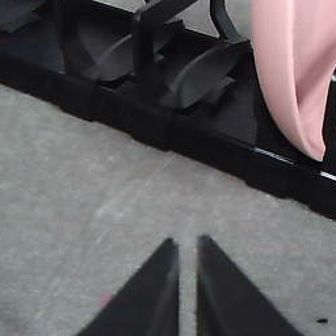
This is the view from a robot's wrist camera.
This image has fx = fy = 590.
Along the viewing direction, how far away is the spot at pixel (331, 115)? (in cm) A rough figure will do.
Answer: In this image, the depth of the spot at pixel (331, 115) is roughly 28cm.
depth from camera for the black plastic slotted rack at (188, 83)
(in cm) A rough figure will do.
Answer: The camera depth at the black plastic slotted rack at (188, 83) is 36cm.
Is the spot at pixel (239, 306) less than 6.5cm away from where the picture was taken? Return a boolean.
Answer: False
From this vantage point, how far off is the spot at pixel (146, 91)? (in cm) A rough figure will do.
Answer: The estimated depth of the spot at pixel (146, 91) from the camera is 34cm.
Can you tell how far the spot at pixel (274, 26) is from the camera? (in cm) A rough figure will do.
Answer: The spot at pixel (274, 26) appears at a camera distance of 22cm.
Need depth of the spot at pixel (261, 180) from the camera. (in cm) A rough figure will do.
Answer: In this image, the depth of the spot at pixel (261, 180) is roughly 31cm.
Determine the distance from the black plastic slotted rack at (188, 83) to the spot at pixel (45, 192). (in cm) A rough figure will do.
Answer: The black plastic slotted rack at (188, 83) and the spot at pixel (45, 192) are 11cm apart.
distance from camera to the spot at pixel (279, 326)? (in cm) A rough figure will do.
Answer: The distance from the camera to the spot at pixel (279, 326) is 9cm.
